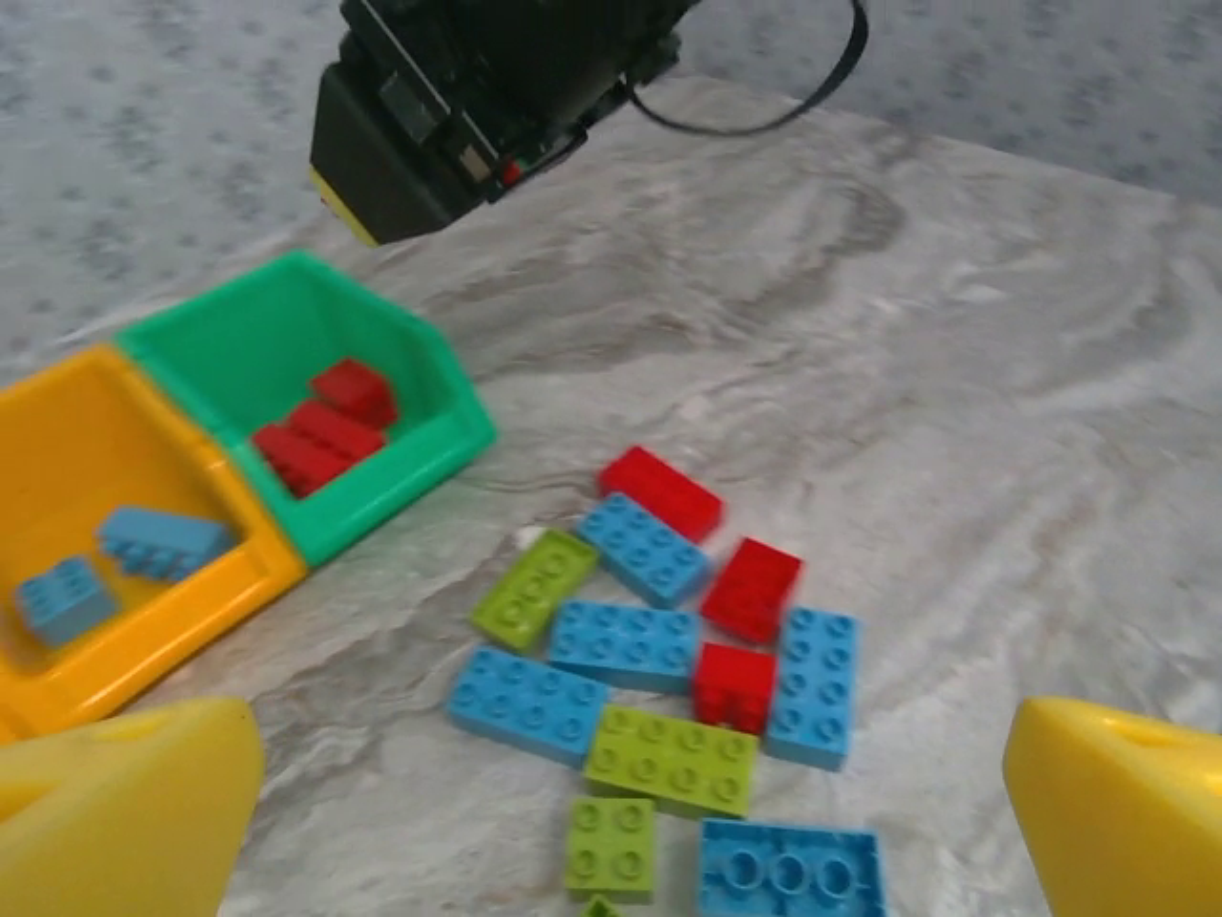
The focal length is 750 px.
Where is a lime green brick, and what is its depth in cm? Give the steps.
Location: (608, 858)
Endpoints: (568, 847), (654, 850)
Apparent size = √((654 − 568)² + (850 − 847)²) = 86 px
Actual size ≈ 3.1 cm
Distance = focal length × actual size ÷ apparent size = 750 × 3.1 ÷ 86 = 27.0 cm
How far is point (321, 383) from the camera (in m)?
0.443
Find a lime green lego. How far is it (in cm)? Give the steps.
Location: (690, 765)
Endpoints: (593, 747), (750, 782)
Apparent size = √((750 − 593)² + (782 − 747)²) = 161 px
Actual size ≈ 6.2 cm
Distance = focal length × actual size ÷ apparent size = 750 × 6.2 ÷ 161 = 28.9 cm
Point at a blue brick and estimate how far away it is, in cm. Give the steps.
Location: (527, 705)
Endpoints: (457, 680), (594, 727)
Apparent size = √((594 − 457)² + (727 − 680)²) = 145 px
Actual size ≈ 6.2 cm
Distance = focal length × actual size ÷ apparent size = 750 × 6.2 ÷ 145 = 32.1 cm
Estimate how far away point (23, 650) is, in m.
0.330
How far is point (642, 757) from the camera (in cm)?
29.1
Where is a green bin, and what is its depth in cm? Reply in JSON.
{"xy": [235, 354], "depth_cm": 45.4}
